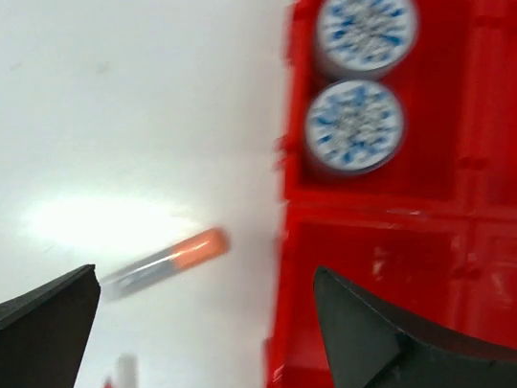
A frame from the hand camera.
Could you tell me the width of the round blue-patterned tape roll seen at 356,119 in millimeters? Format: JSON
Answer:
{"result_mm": 63}
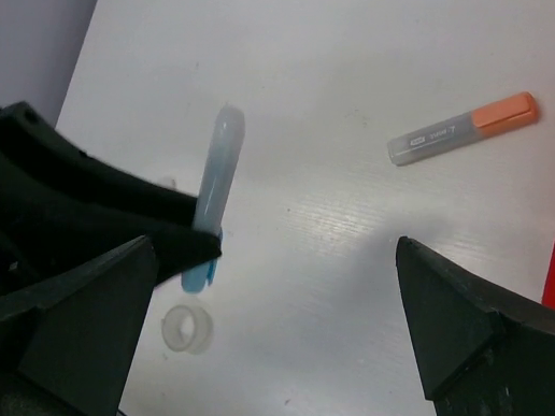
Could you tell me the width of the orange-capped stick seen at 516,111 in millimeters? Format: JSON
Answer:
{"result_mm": 23}
